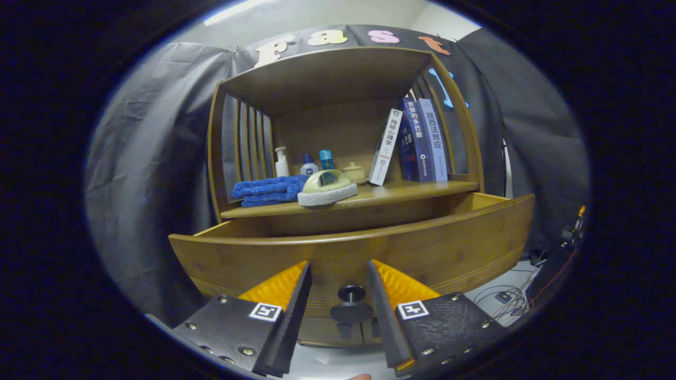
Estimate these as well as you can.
Q: Depth reading at the spot at pixel (431,101)? Round it. Write numbers in words.
A: Fourteen inches
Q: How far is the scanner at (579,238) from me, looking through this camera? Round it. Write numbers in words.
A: Can't see any scanner
Q: From the camera, how far is the small jar at (353,172)? Round it. Write numbers in words.
A: Twenty inches
Q: Give the pixel coordinates of a blue towel.
A: (266,191)
